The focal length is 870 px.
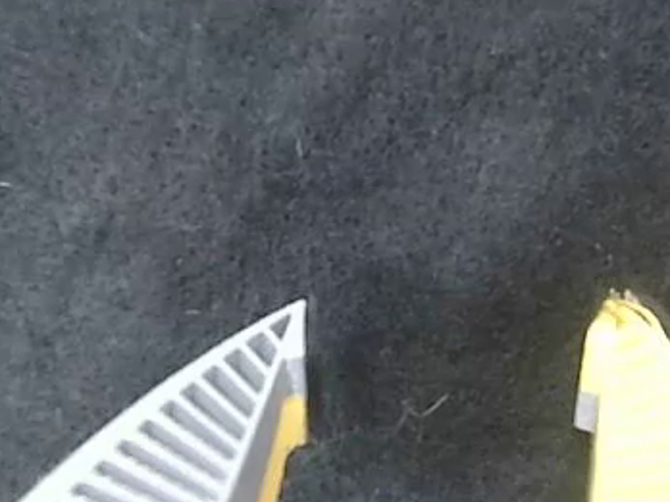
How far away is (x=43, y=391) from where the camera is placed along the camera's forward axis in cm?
13.9

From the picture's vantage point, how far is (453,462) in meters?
0.138

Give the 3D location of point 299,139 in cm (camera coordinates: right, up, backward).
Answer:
(-0.5, 1.7, -13.0)

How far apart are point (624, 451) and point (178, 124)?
0.250ft

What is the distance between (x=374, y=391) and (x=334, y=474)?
15 millimetres

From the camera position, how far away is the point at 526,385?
0.442 feet

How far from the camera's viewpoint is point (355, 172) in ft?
0.427

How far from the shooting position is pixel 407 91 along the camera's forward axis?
0.128 meters

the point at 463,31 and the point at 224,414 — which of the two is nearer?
the point at 224,414

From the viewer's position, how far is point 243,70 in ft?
0.421

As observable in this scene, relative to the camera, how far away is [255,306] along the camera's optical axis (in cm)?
13.5

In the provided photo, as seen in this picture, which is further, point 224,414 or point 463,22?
point 463,22

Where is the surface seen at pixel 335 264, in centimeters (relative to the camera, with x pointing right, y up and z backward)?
(0.0, -0.2, -13.3)

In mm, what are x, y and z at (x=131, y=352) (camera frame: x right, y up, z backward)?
(-31, -16, -137)

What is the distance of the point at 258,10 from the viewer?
127 millimetres

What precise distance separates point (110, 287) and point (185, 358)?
0.62 inches

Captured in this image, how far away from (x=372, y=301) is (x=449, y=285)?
1.2 cm

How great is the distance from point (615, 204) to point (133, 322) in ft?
0.246

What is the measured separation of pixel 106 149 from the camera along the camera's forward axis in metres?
0.132
